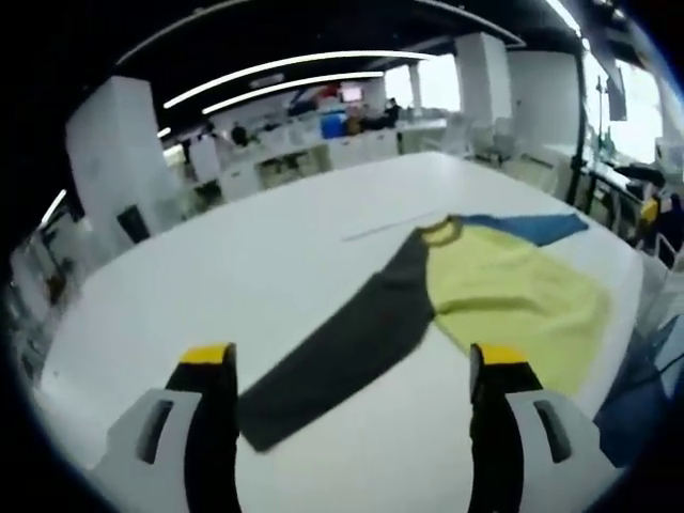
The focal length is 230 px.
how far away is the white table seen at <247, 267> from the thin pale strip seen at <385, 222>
34.6cm
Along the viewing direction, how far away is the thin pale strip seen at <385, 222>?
55.1cm
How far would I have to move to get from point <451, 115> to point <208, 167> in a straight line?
257.0cm
